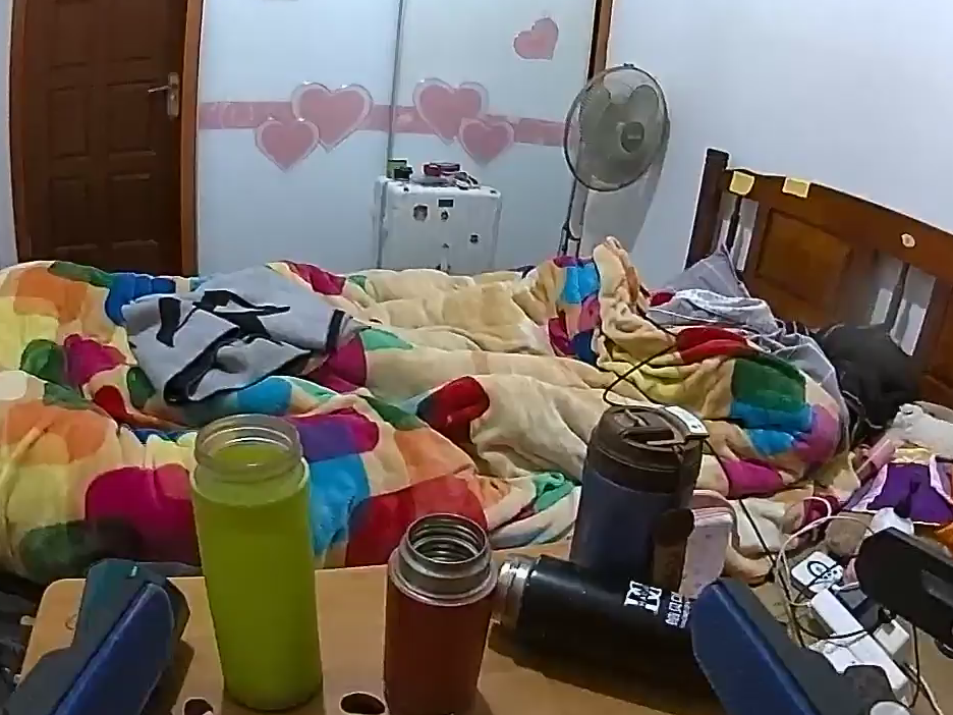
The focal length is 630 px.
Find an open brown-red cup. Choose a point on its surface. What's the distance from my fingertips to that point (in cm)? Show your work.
Where the fingertips would meet: at (433, 568), depth: about 13.1 cm
Open brown-red cup: at (436, 618), depth: about 31.7 cm
Forward = object depth - fingertip depth = 31.7 - 13.1 = 18.6 cm
Right of the fingertips: about 0.1 cm
Down from the fingertips: about 7.7 cm
Total distance = sqrt(forward^2 + right^2 + down^2) = sqrt(18.6^2 + 0.1^2 + 7.7^2) = 20.1 cm
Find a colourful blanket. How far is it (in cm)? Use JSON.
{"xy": [332, 379], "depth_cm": 90.3}
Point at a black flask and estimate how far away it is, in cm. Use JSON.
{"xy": [597, 623], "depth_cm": 38.3}
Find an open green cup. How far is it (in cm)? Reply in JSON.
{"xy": [258, 562], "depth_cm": 29.9}
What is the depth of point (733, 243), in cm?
161.4
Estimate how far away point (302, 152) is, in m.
2.088
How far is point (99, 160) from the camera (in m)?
2.341
